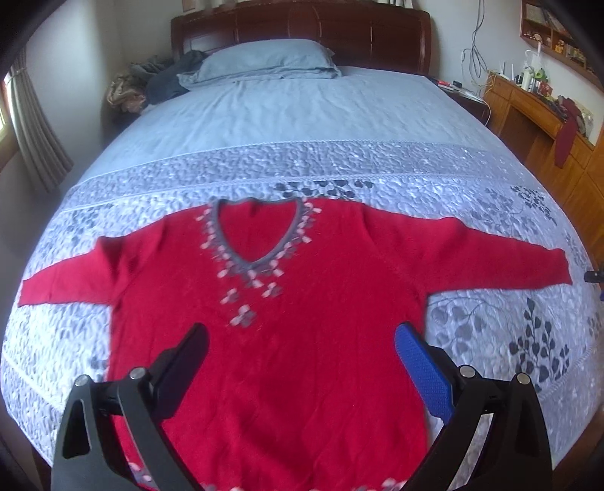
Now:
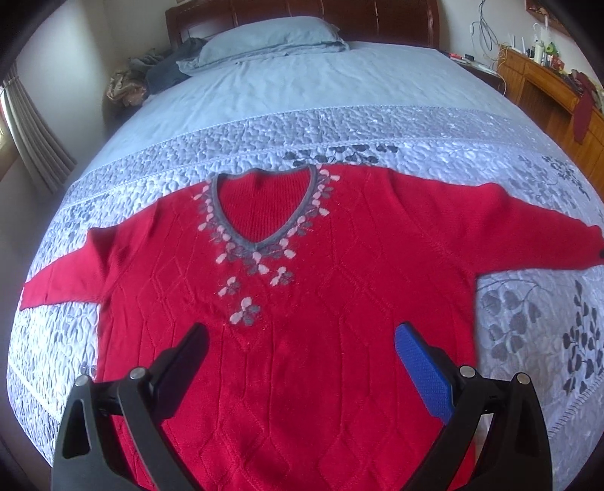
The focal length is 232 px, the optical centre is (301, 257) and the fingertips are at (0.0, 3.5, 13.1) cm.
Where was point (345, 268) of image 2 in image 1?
[322, 285]
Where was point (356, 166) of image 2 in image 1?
[336, 200]
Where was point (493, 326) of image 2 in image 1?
[440, 333]
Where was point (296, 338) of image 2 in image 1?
[283, 337]
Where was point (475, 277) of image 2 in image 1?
[426, 295]
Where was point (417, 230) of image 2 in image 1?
[381, 257]
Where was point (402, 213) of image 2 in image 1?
[370, 242]
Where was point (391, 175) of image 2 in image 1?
[364, 210]
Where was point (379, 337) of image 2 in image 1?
[346, 337]
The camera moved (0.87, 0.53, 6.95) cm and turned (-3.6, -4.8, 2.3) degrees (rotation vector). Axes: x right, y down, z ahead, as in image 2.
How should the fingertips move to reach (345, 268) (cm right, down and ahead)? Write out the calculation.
In image 1: (322, 285)
Lens distortion: small
With the camera's turn undone = (322, 285) rotated by (3.6, 4.8, -2.3) degrees = (342, 269)
Shift in x = 342 - 345 = -3 px, too small to triangulate
Depth ≈ 23.1 cm
Right of the camera = (x - centre x) * depth / focal length = (345 - 301) * 23.1 / 232 = 4.4 cm
Down from the camera = (y - centre y) * depth / focal length = (268 - 257) * 23.1 / 232 = 1.1 cm
From the fingertips = (right, down, depth) - fingertips = (4.4, 1.1, 23.1) - (0.0, 3.5, 13.1) = (4.4, -2.4, 10.0) cm
Between the fingers? no
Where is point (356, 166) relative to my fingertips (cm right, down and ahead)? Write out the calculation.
In image 1: (336, 200)
Lens distortion: too large to triangulate
Depth ≈ 31.3 cm
Right of the camera ≈ 8.1 cm
Down from the camera ≈ -13.2 cm
From the fingertips = (right, down, depth) - fingertips = (8.1, -13.2, 31.3) - (0.0, 3.5, 13.1) = (8.1, -16.7, 18.2) cm
Between the fingers? no
